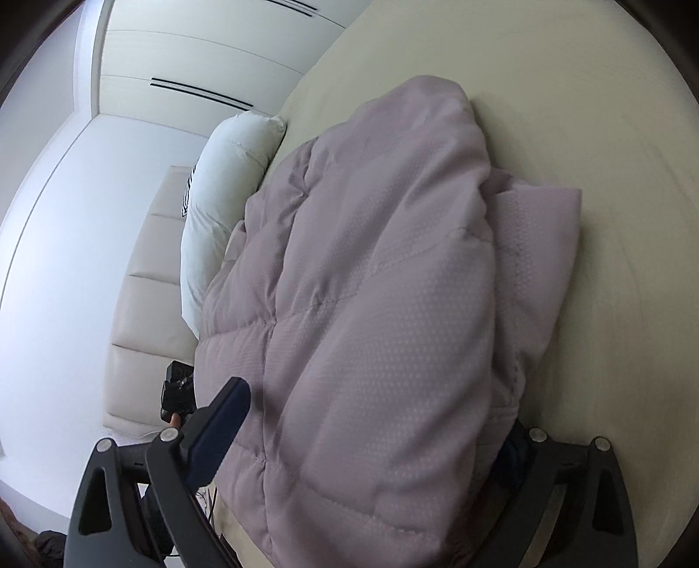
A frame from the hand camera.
range to the point at column 152, row 145 = 1.47 m
range to the point at column 225, row 91 = 1.37 m
range to the white pillow seen at column 227, row 184 = 0.70 m
range to the padded headboard seen at column 144, row 271 = 1.25 m
range to the point at column 482, row 445 = 0.07 m
